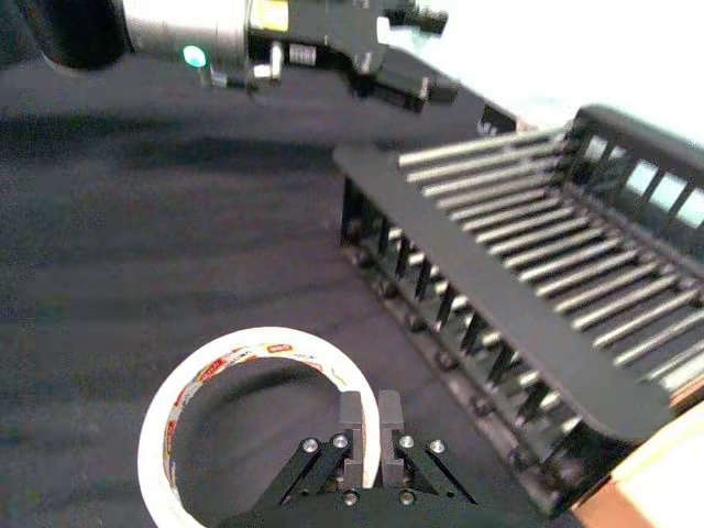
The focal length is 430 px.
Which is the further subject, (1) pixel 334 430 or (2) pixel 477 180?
(2) pixel 477 180

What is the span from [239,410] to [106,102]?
1.506ft

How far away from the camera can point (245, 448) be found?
0.215 metres

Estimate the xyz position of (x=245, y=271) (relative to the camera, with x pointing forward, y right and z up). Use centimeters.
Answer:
(31.1, -7.8, 0.0)

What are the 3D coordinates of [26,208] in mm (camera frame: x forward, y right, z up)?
(346, -264, 50)

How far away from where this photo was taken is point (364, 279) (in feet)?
1.023

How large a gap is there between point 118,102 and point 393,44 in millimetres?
537

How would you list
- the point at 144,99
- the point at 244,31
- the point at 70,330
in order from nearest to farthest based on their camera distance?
1. the point at 70,330
2. the point at 244,31
3. the point at 144,99

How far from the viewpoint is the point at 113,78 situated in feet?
1.876

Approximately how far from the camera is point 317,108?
1.791 ft

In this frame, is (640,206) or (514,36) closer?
(640,206)

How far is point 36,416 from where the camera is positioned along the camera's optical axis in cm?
21.8

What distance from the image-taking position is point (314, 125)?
1.666ft

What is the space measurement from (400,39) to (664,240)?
0.645 metres

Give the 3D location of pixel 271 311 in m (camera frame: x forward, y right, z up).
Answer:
(0.284, -0.055, -0.027)

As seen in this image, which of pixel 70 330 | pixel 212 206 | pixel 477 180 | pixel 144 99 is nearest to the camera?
pixel 70 330

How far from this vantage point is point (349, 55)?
297 mm

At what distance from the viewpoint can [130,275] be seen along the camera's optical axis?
0.981 ft

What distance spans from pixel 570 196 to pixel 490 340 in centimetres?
20.9

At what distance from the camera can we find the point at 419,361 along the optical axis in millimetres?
263

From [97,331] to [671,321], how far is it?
380 millimetres

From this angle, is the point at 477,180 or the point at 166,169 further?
the point at 166,169

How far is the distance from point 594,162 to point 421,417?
30.8 centimetres
